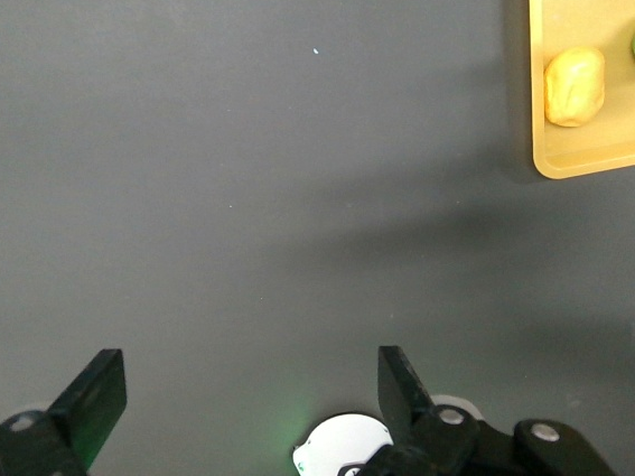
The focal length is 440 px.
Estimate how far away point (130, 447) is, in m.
0.698
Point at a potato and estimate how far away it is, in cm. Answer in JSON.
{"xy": [573, 84], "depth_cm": 49.9}
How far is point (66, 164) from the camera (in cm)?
56.4
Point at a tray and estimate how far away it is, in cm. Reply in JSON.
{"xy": [590, 157], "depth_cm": 55.9}
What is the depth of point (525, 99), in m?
0.544
